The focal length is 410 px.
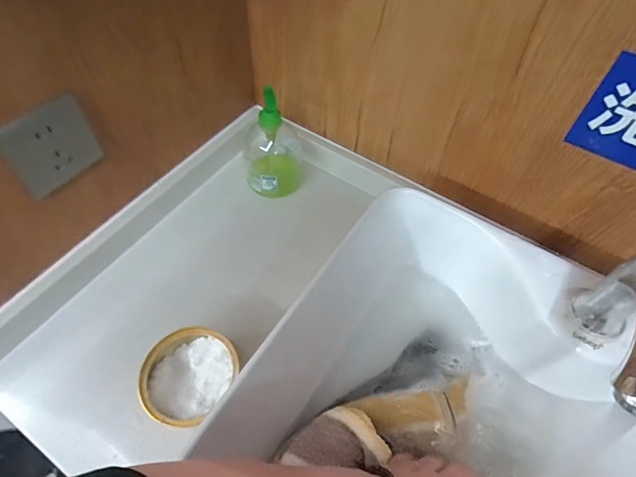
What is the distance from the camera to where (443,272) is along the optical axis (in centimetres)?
46.6

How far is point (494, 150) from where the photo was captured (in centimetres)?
47.9

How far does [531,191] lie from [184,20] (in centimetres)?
45.5

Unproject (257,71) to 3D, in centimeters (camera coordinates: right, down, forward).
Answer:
(-9.2, -25.1, 61.7)

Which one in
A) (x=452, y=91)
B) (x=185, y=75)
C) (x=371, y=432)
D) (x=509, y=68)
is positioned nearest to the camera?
(x=371, y=432)

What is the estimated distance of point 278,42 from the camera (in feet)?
1.826

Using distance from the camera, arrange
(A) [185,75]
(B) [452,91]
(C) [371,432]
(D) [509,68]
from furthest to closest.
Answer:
(A) [185,75] → (B) [452,91] → (D) [509,68] → (C) [371,432]

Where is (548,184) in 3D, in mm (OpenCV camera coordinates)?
(266, -63, 469)

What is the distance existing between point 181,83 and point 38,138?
184mm

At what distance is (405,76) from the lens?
482mm

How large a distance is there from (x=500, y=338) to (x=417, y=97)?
292 mm

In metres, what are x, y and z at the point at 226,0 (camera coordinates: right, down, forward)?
(-0.114, -0.296, 0.510)

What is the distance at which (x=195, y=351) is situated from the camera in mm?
454

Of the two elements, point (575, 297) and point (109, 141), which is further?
point (109, 141)

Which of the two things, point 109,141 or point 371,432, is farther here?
point 109,141

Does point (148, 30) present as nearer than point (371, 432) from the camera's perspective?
No

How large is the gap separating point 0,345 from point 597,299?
1.979 feet

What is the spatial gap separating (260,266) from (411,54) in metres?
0.328

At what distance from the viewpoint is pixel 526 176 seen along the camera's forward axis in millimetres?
478

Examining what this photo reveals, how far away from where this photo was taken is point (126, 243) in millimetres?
540

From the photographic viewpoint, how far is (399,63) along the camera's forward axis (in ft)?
1.557

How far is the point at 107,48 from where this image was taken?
42.2cm

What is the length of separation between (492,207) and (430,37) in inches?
8.98
